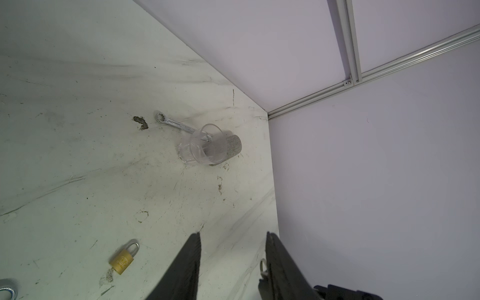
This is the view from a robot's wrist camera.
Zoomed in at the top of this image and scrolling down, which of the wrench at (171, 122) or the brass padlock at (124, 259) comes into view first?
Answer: the wrench
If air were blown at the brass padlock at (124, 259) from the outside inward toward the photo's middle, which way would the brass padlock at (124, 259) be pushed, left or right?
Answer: right
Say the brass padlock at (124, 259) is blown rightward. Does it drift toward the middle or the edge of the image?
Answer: the middle
